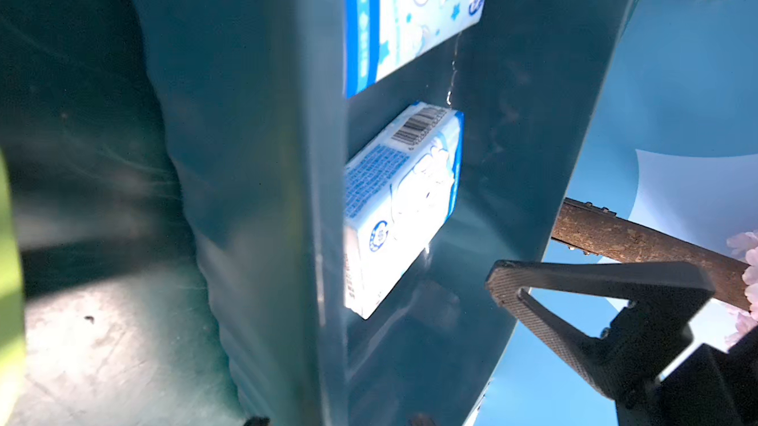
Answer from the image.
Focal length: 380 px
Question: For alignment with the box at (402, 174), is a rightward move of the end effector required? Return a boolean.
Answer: true

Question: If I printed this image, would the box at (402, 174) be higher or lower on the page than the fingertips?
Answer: higher

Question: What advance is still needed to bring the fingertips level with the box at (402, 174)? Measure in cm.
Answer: 6

